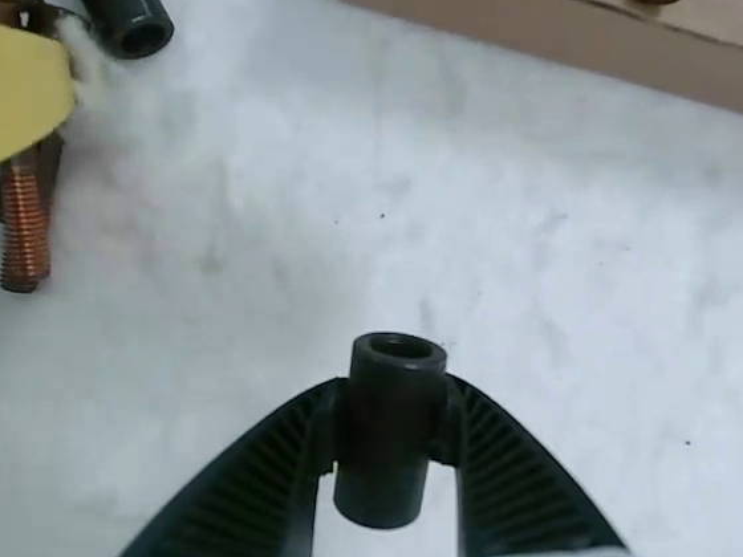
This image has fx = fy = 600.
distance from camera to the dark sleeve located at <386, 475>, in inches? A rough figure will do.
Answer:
5 inches
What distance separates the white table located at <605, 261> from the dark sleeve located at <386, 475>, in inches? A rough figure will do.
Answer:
4 inches
